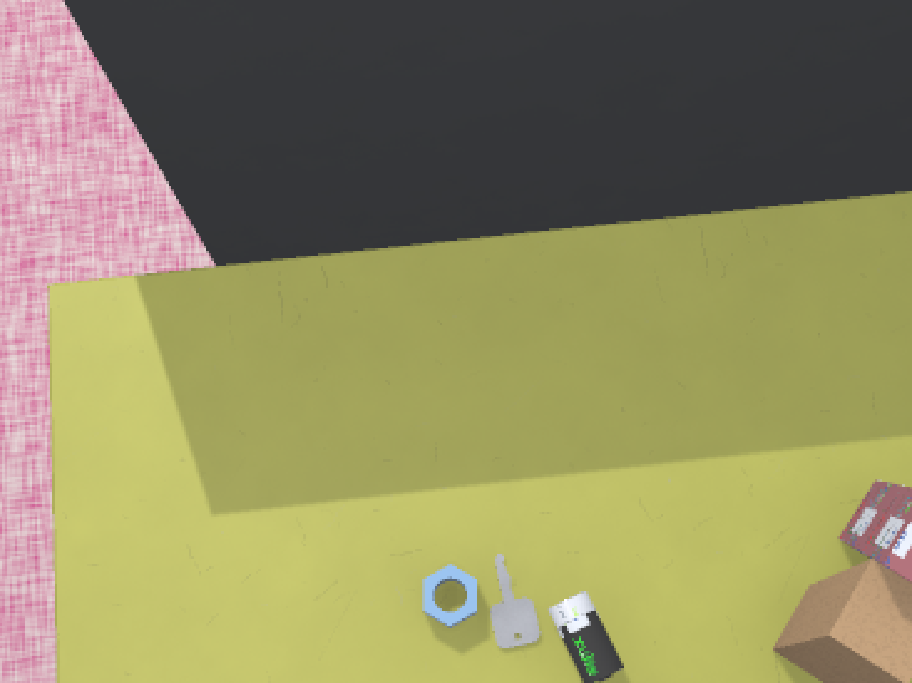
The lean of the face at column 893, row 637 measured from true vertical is 90 degrees.
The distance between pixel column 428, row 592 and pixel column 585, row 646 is 98 millimeters.
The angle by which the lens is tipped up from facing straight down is 17 degrees.
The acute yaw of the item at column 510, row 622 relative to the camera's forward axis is 9 degrees.
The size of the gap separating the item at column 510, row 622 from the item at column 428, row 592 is 8 millimeters.
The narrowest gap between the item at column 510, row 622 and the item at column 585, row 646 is 9 millimeters.
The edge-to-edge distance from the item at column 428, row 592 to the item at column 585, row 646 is 43 millimeters.
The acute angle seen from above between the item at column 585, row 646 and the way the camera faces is 22 degrees.
